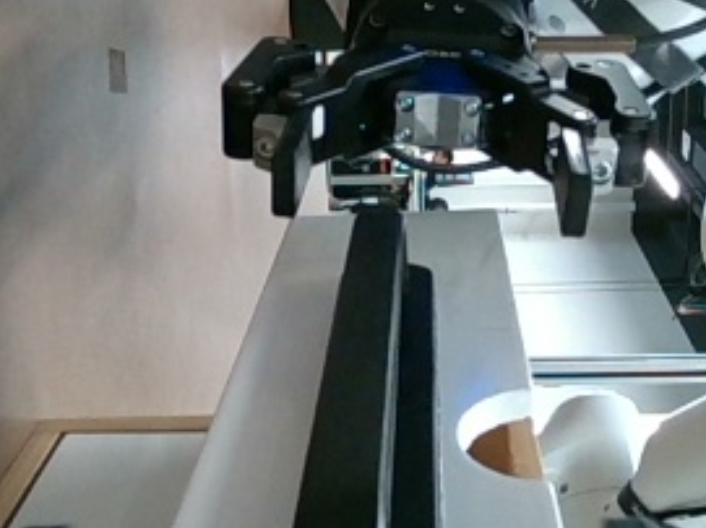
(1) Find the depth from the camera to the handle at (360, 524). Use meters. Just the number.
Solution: 0.163
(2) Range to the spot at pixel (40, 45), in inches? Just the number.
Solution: 17.0
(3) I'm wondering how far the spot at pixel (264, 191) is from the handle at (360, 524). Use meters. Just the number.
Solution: 0.893
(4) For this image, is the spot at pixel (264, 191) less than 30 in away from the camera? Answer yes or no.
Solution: No
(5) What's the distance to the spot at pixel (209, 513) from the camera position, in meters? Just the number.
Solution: 0.212
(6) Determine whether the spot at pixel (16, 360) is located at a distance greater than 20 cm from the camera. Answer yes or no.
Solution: Yes
